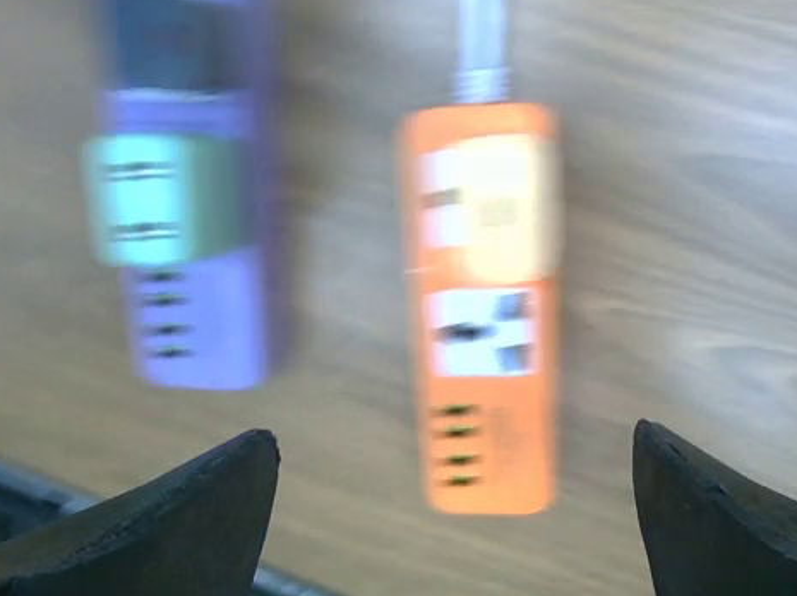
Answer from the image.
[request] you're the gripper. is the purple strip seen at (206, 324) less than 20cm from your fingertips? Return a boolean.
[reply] true
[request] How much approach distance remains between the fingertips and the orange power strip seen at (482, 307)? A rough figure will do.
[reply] 4in
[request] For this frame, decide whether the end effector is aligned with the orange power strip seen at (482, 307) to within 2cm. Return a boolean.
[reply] false
